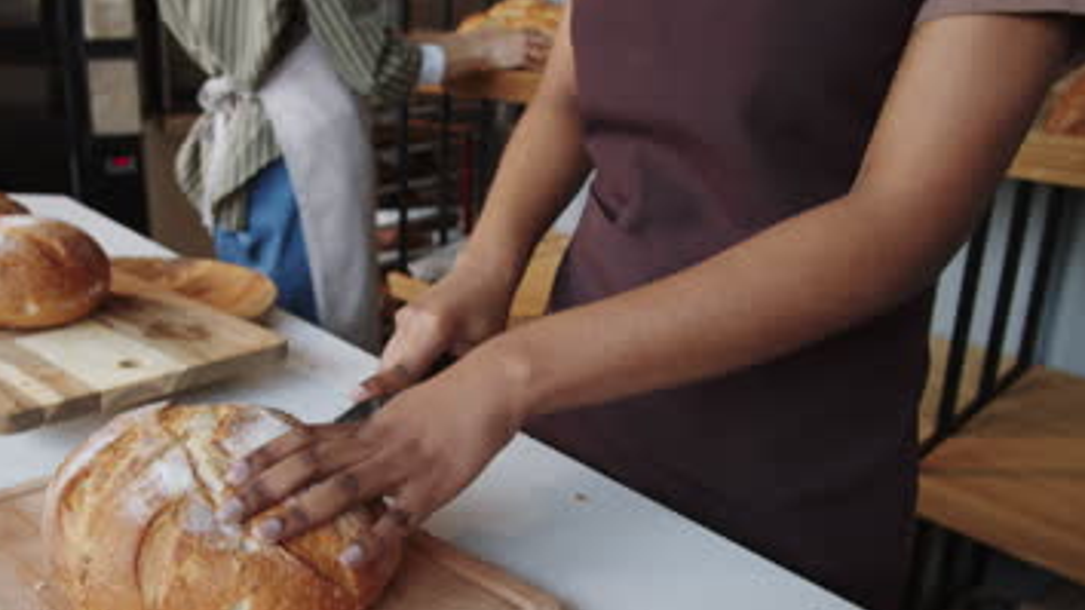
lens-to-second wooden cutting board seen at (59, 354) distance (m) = 1.21
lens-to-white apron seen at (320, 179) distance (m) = 2.03
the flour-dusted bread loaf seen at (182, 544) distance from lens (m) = 0.85
